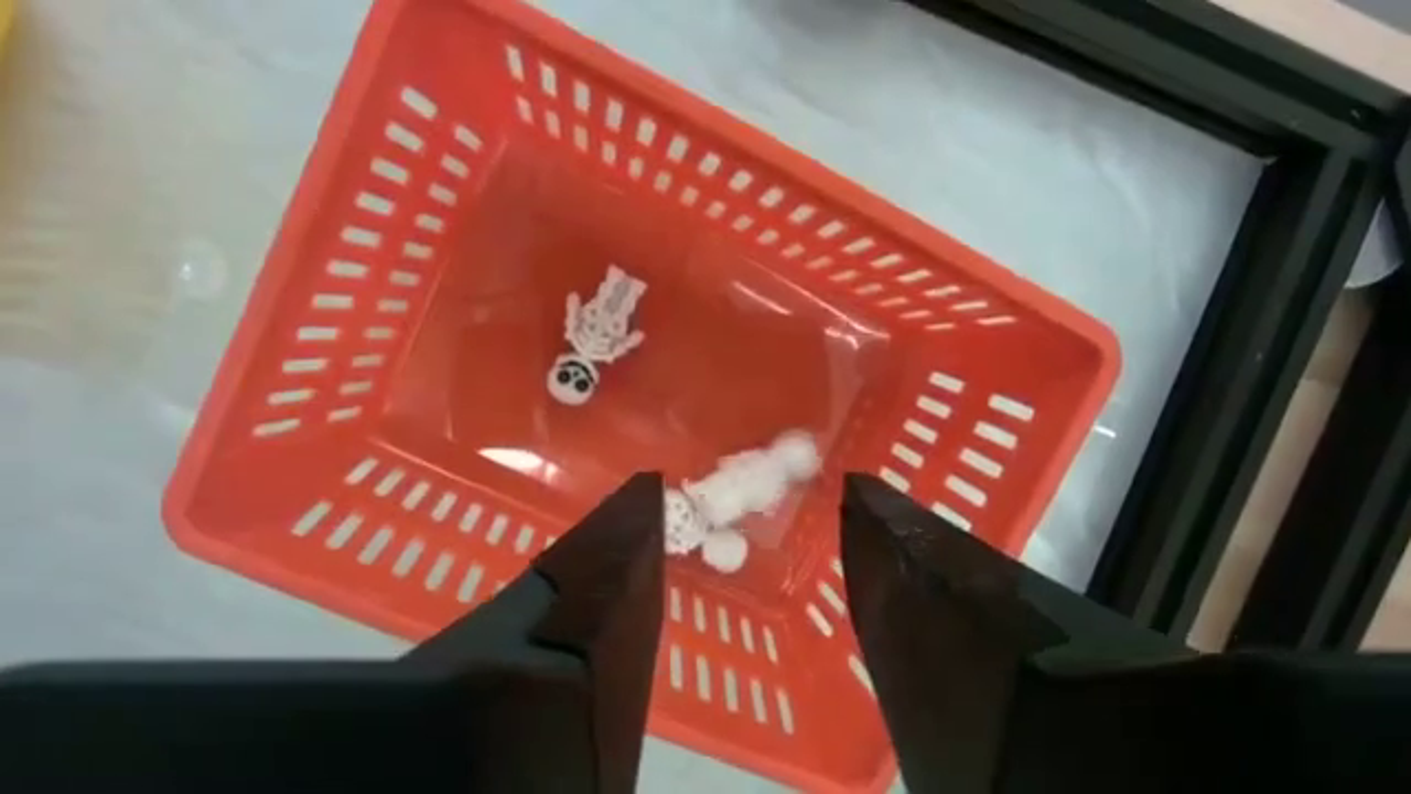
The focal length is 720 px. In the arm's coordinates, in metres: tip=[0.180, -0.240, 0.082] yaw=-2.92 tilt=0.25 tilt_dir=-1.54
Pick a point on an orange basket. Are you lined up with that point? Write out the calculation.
Orange basket: pixel (395, 331)
Going straight down, the gripper lands at: (727, 434)
Gap right in the picture ≈ -0.078 m
Gap up in the picture ≈ 0.027 m
Picture right, in the arm's axes = (cos(yaw), sin(yaw)) = (cos(-2.92), sin(-2.92)) = (-0.976, -0.220)
Picture up, in the arm's axes = (-sin(yaw), cos(yaw)) = (0.220, -0.976)
Move = gap right × picture right + gap up × picture up = -0.078 × (-0.976, -0.220) + 0.027 × (0.220, -0.976) = (0.082, -0.009) m
Target = tip + move = (0.180, -0.240) + (0.082, -0.009) = (0.262, -0.249) m
Distance to move = √(0.082² + (-0.009)²) = 0.082 m
Lined up (within 0.02 m)? 0.082 ≥ 0.02, so no
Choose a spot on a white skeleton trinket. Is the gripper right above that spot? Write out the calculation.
White skeleton trinket: pixel (594, 334)
Going straight down, the gripper lands at: (727, 434)
Gap right in the picture ≈ -0.033 m
Gap up in the picture ≈ 0.027 m
Picture right, in the arm's axes = (cos(yaw), sin(yaw)) = (cos(-2.92), sin(-2.92)) = (-0.976, -0.220)
Picture up, in the arm's axes = (-sin(yaw), cos(yaw)) = (0.220, -0.976)
Move = gap right × picture right + gap up × picture up = -0.033 × (-0.976, -0.220) + 0.027 × (0.220, -0.976) = (0.038, -0.019) m
Target = tip + move = (0.180, -0.240) + (0.038, -0.019) = (0.218, -0.259) m
Distance to move = √(0.038² + (-0.019)²) = 0.042 m
Lined up (within 0.02 m)? 0.042 ≥ 0.02, so no
